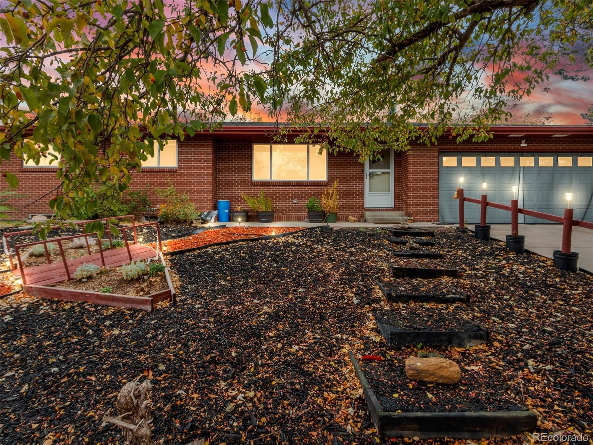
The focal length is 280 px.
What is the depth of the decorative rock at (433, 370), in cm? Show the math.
Edges: (404, 367), (461, 372)
Real size ~ 39.4 cm
Size in pixels = sqrt((461 - 404)**2 + (372 - 367)**2) = 57 px
Depth = focal length * real size / size in pixels = 280 * 39.4 / 57 = 193.5 cm
